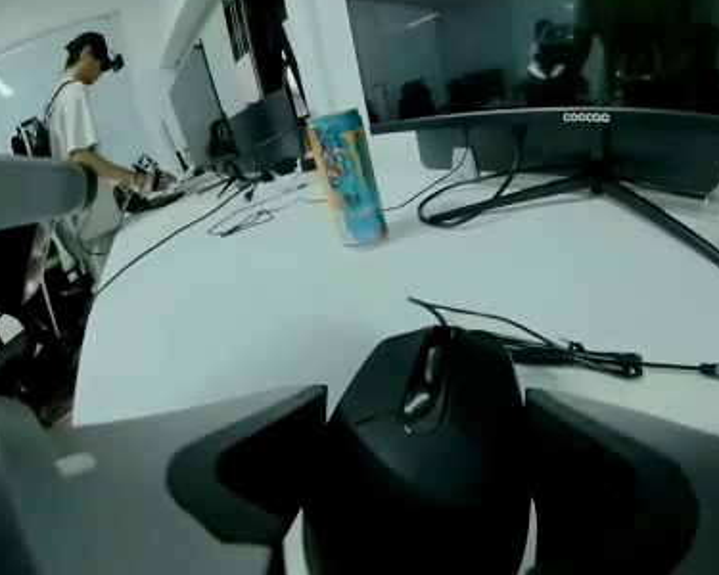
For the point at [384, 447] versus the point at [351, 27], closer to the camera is the point at [384, 447].
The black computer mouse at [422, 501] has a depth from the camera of 7.7 centimeters.
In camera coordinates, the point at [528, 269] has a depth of 21.2 centimeters.
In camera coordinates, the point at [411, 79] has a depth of 30.2 centimeters.
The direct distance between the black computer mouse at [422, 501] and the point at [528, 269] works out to 19.7 centimeters.
